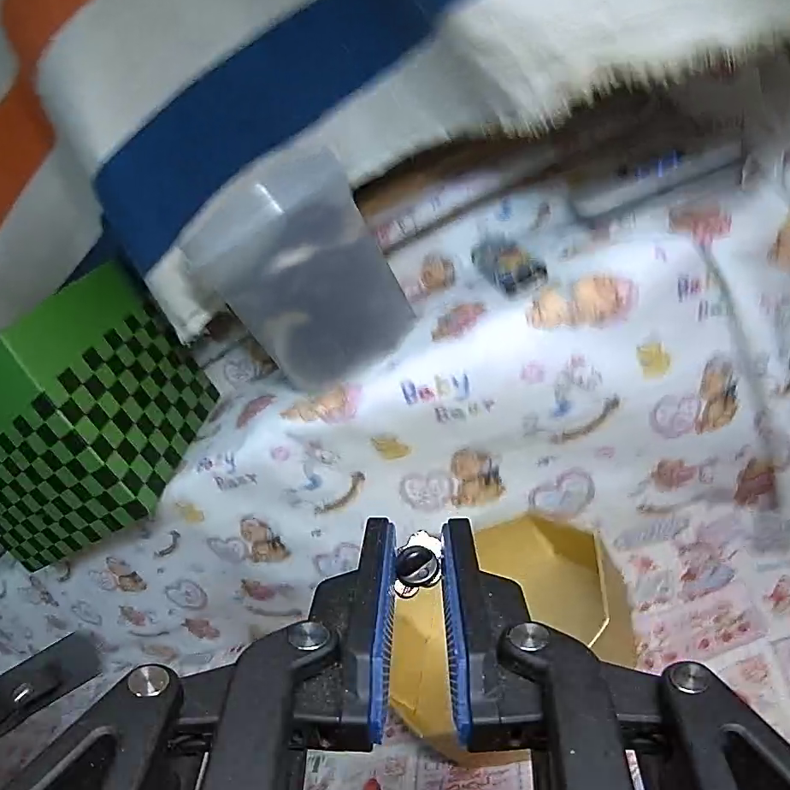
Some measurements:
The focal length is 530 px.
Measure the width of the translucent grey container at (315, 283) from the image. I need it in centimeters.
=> 7.8 centimeters
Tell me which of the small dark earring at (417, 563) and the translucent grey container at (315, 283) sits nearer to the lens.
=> the small dark earring
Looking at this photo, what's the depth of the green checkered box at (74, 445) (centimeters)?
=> 23.8 centimeters
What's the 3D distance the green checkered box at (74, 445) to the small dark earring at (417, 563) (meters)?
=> 0.220 meters
